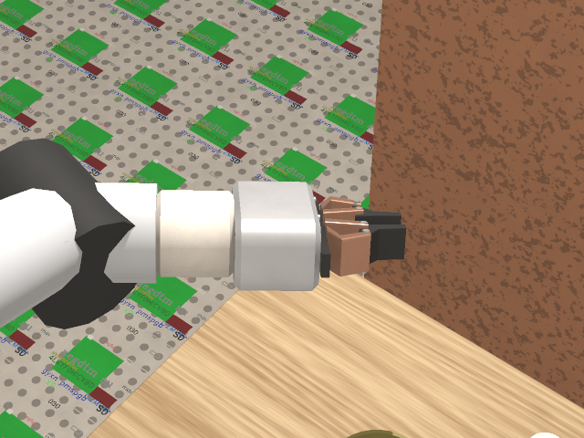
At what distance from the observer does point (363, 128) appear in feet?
8.840

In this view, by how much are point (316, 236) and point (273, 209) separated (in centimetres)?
4.0

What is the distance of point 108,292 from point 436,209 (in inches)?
20.20

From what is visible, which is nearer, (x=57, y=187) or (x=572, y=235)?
(x=57, y=187)

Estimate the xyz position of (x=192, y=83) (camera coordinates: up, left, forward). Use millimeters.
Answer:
(285, 209, 2782)

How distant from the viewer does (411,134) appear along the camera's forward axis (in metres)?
1.289

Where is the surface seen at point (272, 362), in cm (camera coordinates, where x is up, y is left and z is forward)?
(-12.7, 1.7, 116.3)

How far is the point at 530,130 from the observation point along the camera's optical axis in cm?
117.9

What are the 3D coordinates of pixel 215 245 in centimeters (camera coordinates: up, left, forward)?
(-1.8, 5.1, 89.0)

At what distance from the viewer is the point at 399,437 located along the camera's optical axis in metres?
1.003

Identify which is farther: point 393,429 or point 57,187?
point 393,429

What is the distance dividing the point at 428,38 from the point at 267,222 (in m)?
0.382

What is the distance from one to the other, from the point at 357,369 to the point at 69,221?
1.276 ft

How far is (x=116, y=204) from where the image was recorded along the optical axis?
2.904 feet

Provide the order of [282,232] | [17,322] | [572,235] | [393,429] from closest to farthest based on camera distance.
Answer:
[282,232], [393,429], [572,235], [17,322]

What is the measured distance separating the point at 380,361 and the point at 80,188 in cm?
38.4

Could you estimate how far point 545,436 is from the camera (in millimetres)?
1005

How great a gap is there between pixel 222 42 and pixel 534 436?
1.971m

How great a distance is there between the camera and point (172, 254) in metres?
0.890

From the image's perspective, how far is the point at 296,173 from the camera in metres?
2.611

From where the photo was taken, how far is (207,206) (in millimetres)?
895

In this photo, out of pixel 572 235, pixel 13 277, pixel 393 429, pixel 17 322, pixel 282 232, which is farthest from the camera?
pixel 17 322

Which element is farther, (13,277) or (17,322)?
(17,322)
